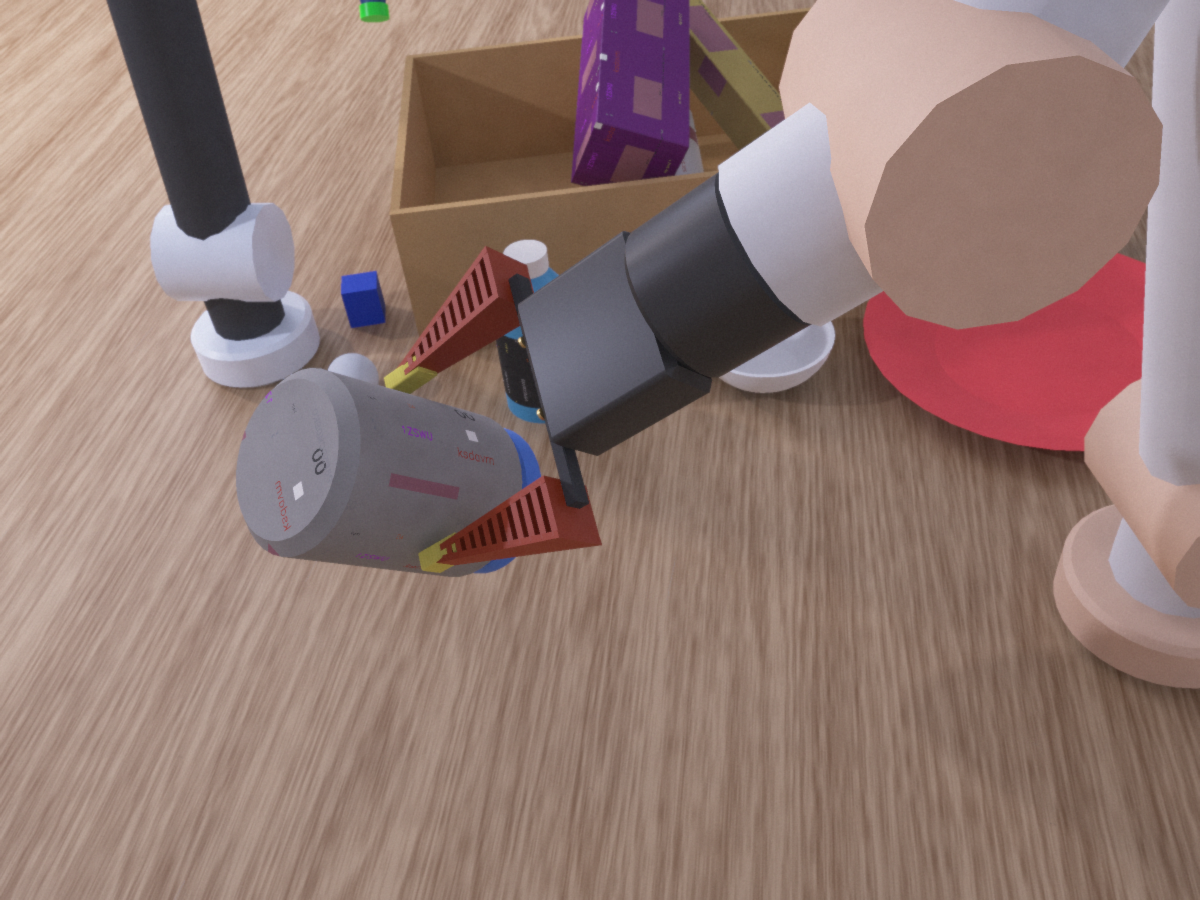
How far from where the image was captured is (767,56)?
3.514 ft

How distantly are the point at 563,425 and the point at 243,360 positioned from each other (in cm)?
51.4

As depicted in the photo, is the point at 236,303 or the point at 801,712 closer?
the point at 801,712

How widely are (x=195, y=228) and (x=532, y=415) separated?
0.935 feet

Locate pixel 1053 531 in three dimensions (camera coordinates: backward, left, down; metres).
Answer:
(-0.698, -0.292, 0.052)

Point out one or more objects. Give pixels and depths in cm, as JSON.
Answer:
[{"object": "box", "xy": [632, 91], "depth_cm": 83.3}]

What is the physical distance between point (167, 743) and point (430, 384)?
1.117 ft

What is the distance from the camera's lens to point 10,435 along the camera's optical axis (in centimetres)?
85.9

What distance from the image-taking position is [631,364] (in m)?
0.41

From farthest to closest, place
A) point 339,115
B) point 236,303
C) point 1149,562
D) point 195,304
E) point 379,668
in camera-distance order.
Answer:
point 339,115 > point 195,304 > point 236,303 > point 379,668 > point 1149,562

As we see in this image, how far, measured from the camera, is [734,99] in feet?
3.04

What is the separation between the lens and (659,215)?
397mm

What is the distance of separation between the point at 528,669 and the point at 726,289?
34.7 cm

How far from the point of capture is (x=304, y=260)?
1015 millimetres

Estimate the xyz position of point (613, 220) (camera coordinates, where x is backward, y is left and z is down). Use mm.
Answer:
(-846, -11, -179)

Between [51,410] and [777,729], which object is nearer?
[777,729]

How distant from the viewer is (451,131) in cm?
109.4

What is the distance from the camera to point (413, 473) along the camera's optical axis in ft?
1.48
